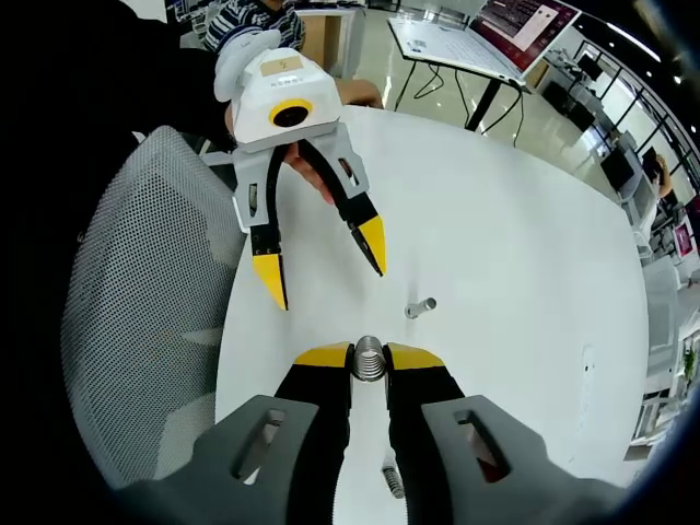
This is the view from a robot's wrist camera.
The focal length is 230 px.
**Between the spot at (486, 386) and the spot at (389, 57), how much farther out is the latter? Reply in plain English.**
The range offset of the spot at (389, 57) beyond the spot at (486, 386) is 163.9 centimetres.

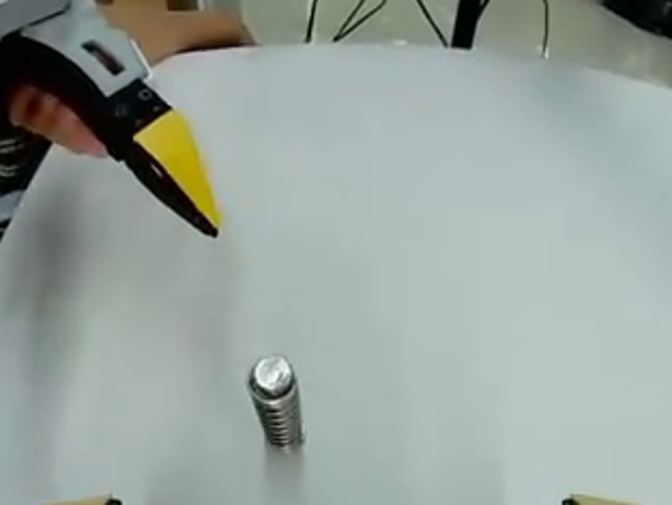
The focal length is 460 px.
**Between the spot at (136, 304) and the spot at (333, 59), how much farther out is the latter? Reply in plain English.**
The range offset of the spot at (333, 59) beyond the spot at (136, 304) is 20.4 centimetres.

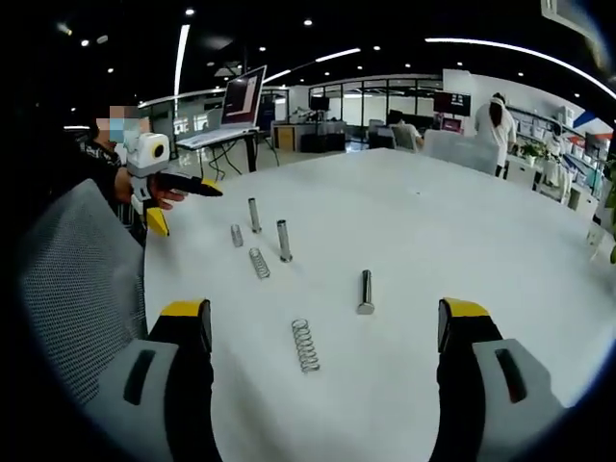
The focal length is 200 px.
**Between the spot at (301, 352) and the spot at (276, 126), how much farther out is the latter? Reply in plain English.**
The range offset of the spot at (276, 126) beyond the spot at (301, 352) is 422.6 centimetres.

